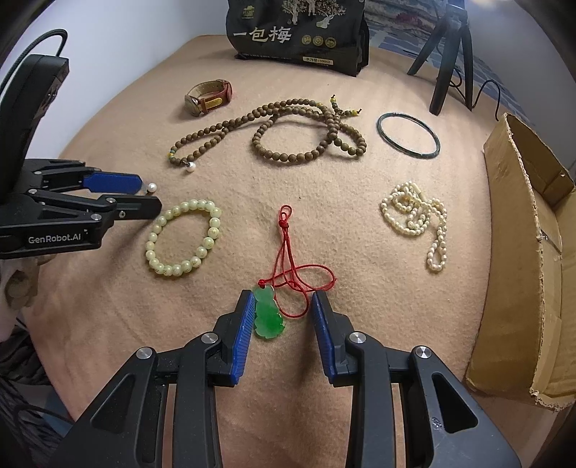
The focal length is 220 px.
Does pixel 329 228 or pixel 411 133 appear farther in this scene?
pixel 411 133

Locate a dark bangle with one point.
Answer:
(408, 135)

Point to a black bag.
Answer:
(298, 32)

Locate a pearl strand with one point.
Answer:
[417,215]

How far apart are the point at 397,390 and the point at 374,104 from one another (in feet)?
0.872

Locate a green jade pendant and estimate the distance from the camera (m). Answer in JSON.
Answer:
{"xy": [267, 316], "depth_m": 0.120}

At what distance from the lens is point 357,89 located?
0.217 metres

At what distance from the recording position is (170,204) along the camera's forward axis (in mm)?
161

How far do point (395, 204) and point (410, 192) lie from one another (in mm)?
16

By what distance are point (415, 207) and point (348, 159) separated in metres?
0.065

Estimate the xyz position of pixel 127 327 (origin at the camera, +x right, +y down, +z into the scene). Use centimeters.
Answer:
(-11.4, 6.5, 12.3)

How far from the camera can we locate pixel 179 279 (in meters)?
0.135

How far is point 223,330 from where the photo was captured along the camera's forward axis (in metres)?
0.082

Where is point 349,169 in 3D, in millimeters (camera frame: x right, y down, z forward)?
(51, -53, 159)

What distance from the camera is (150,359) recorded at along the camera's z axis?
0.192 ft

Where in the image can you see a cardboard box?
(532, 252)

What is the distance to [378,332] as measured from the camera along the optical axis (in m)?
0.111

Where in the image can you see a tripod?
(449, 58)

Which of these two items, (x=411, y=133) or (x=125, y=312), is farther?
(x=411, y=133)

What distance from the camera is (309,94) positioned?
0.698ft

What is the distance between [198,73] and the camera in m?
0.280

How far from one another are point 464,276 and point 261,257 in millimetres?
144

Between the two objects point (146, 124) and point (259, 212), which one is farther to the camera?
point (146, 124)
